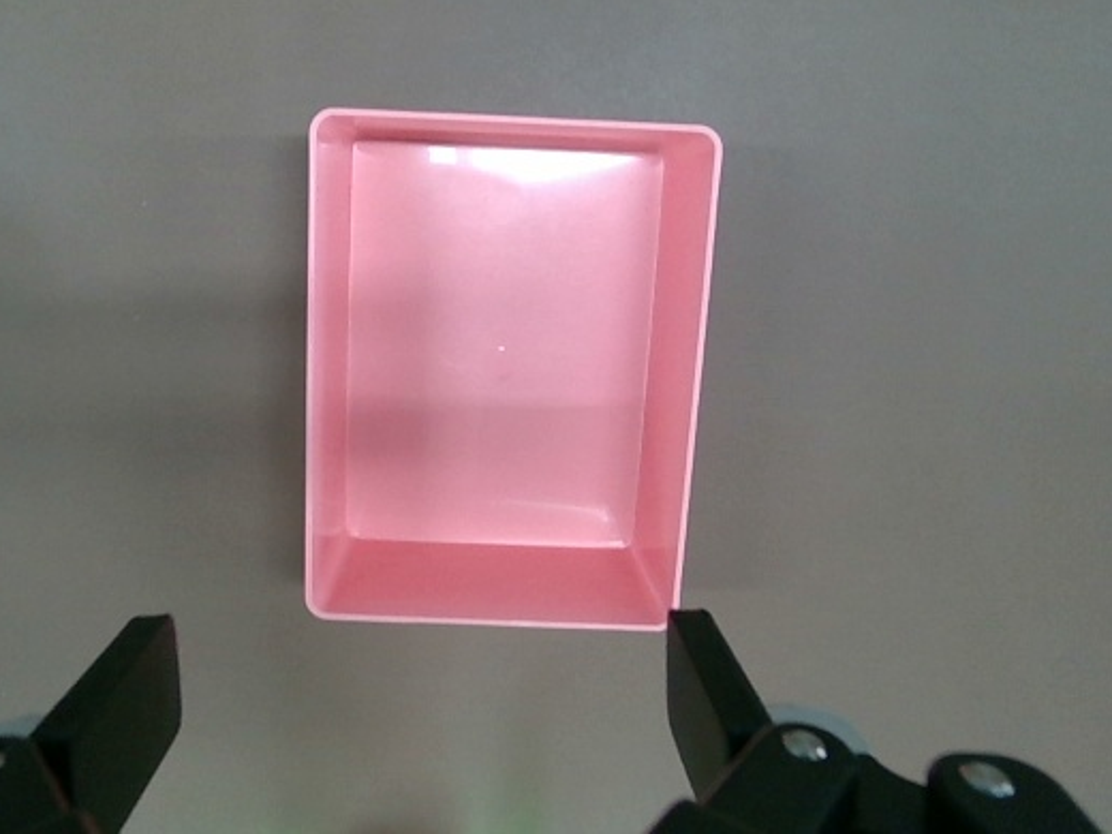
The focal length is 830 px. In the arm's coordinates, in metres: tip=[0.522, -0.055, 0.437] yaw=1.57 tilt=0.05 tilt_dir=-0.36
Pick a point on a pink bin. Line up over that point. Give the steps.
Pink bin: pixel (512, 266)
Where the gripper would land: (466, 308)
Offset right in the image ≈ 0.033 m
Offset up in the image ≈ 0.030 m
Image right, in the arm's axes = (cos(yaw), sin(yaw)) = (cos(1.57), sin(1.57)) = (0.001, 1.000)
Image up, in the arm's axes = (-sin(yaw), cos(yaw)) = (-1.000, 0.001)
Move = offset right × image right + offset up × image up = 0.033 × (0.001, 1.000) + 0.030 × (-1.000, 0.001) = (-0.030, 0.033) m
Goal = tip + move = (0.522, -0.055) + (-0.030, 0.033) = (0.492, -0.022) m
Distance to move = √((-0.030)² + 0.033²) = 0.045 m
Lined up to begin with (within 0.02 m)? 0.045 ≥ 0.02, so no
